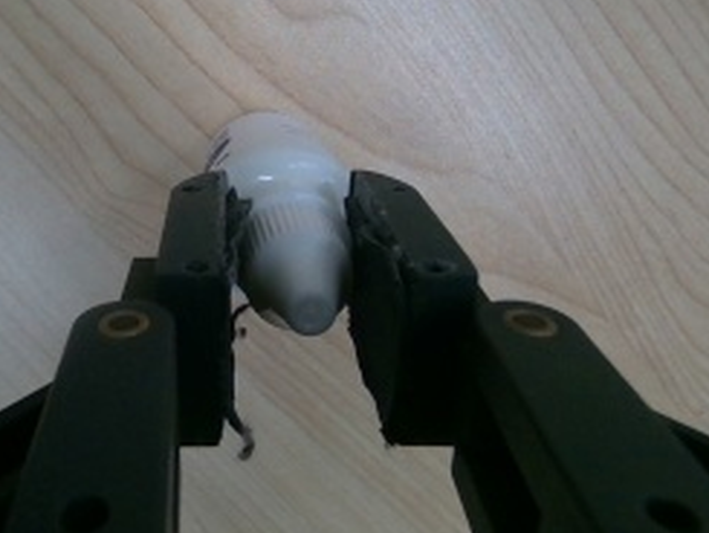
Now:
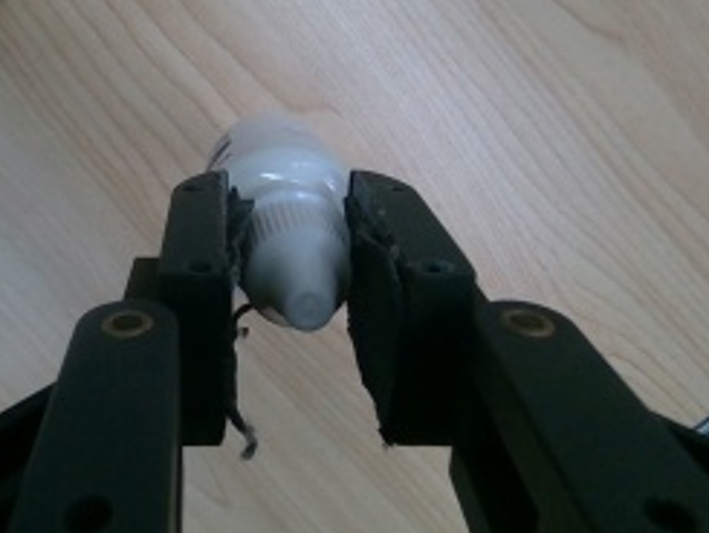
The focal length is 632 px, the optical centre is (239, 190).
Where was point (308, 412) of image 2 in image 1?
[324, 443]
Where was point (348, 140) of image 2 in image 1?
[377, 61]
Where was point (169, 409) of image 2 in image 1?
on the gripper
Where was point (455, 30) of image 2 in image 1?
out of view
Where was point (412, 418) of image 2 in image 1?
on the gripper
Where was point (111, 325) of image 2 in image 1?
on the gripper
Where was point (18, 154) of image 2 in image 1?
out of view
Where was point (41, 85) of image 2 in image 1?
out of view
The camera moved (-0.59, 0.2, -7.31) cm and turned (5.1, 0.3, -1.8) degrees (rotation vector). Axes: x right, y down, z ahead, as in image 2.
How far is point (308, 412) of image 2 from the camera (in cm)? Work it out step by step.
Same point in image 1: (324, 443)
Lens distortion: small
With the camera's turn undone = (324, 443) rotated by (-5.1, -0.3, 1.8) degrees = (315, 513)
Shift in y = 513 - 412 = 101 px
Pixels from centre = 513 - 190 = 323 px
Depth = (focal length * move down - pixels from centre * move ahead) / shift = (632 * 0.2 - 323 * (-7.31)) / 101 = (126.4 - (-2361.13)) / 101 = 2487.53 / 101 = 24.6 cm
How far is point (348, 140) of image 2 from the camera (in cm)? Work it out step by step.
Same point in image 1: (377, 61)
Lens distortion: small
With the camera's turn undone = (377, 61) rotated by (-5.1, -0.3, 1.8) degrees = (375, 123)
Shift in x = 375 - 348 = 27 px
Pixels from centre = 375 - 239 = 136 px
Depth = (focal length * move right - pixels from centre * move ahead) / shift = (632 * (-0.59) - 136 * (-7.31)) / 27 = (-372.88 - (-994.16)) / 27 = 621.28 / 27 = 23.0 cm
